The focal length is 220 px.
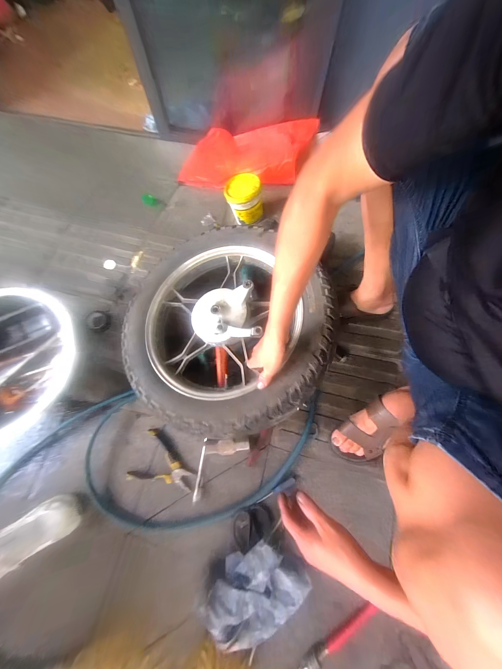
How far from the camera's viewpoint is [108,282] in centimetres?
76.5

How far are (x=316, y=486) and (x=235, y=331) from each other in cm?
42.2

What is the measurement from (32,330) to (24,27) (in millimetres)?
2185

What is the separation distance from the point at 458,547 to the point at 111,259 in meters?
0.98

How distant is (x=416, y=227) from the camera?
343 millimetres

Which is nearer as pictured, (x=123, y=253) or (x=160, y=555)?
(x=160, y=555)

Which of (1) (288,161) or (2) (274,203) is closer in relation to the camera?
(1) (288,161)

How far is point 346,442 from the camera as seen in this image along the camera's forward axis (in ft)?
1.71

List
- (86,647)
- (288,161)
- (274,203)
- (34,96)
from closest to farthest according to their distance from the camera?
(86,647) → (288,161) → (274,203) → (34,96)

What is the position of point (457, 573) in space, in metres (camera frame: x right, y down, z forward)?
(0.135, 0.157, 0.146)

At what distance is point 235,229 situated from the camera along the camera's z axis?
63.3 centimetres

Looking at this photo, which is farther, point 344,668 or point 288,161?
point 288,161

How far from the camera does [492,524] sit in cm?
15.5

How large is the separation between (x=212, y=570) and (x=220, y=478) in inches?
6.75

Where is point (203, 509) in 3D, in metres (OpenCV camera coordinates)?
(-0.116, 0.430, 0.546)

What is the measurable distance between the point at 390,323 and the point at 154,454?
29.68 inches

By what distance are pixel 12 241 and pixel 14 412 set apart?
0.61 m

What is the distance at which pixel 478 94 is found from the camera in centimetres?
15.3

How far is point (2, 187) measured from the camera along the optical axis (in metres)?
0.89

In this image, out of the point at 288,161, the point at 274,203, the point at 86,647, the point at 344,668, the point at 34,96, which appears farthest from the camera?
the point at 34,96

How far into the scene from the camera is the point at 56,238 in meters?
0.80

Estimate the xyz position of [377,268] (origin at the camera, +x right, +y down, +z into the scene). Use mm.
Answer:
(274, -143, 480)

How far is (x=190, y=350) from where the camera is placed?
0.60m
